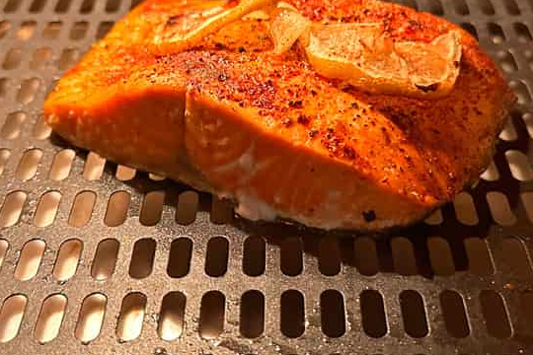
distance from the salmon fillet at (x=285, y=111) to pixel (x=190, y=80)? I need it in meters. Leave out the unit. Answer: 0.028
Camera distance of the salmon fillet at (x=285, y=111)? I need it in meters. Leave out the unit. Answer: 0.271
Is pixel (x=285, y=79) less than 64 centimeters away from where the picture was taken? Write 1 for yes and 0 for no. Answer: 1
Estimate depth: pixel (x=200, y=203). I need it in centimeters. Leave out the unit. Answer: 28.1
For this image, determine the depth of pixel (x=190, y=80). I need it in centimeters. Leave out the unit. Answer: 27.9
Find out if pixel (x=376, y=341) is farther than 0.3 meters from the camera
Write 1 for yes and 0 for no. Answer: 0
